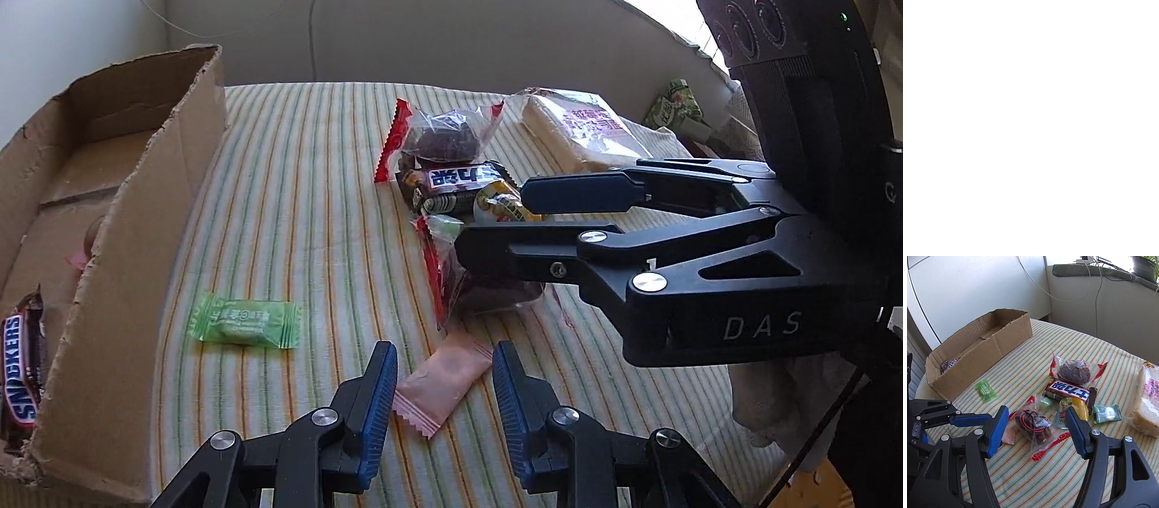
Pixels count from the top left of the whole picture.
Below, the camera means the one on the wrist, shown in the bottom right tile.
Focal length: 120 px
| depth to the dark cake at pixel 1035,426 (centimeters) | 12 |
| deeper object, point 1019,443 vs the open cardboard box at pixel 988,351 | open cardboard box at pixel 988,351 |
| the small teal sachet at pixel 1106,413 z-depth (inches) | 5 |
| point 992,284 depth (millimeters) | 333 |
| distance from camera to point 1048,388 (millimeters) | 164 |
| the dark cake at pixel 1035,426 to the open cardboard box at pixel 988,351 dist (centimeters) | 16 |
